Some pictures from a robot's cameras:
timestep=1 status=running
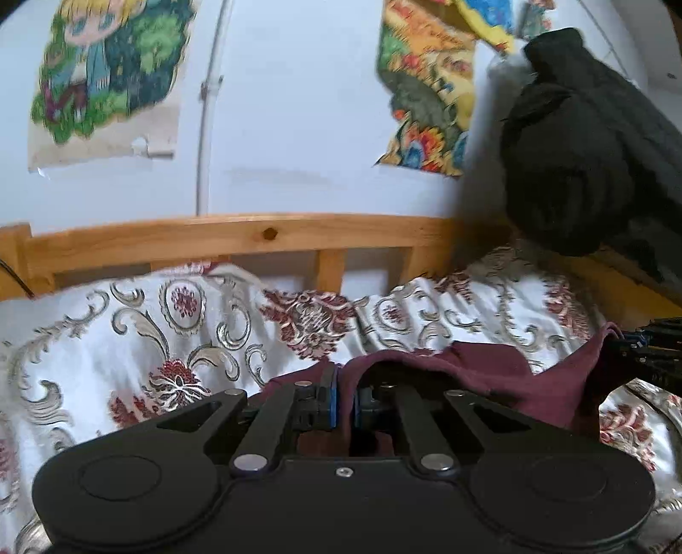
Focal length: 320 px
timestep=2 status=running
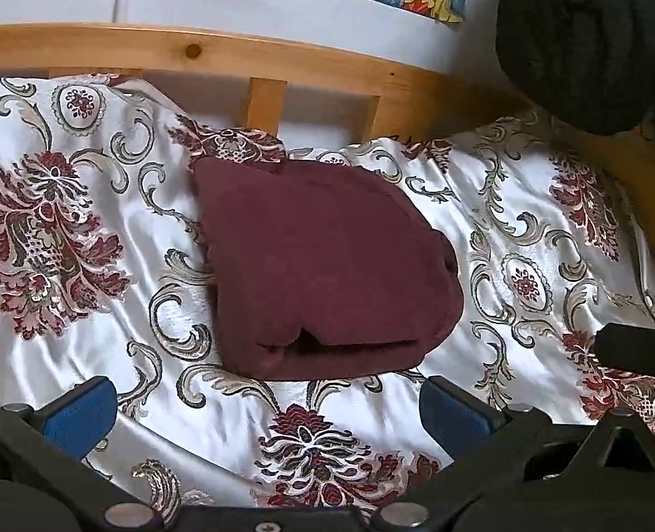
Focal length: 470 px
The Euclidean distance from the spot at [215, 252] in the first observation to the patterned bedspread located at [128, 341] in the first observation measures 19.3 cm.
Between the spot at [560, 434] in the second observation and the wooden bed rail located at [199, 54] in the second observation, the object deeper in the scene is the wooden bed rail located at [199, 54] in the second observation.
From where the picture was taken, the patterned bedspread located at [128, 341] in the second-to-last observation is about 26.3 cm away.
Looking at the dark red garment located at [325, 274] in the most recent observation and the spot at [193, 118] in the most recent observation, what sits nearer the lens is the dark red garment located at [325, 274] in the most recent observation.
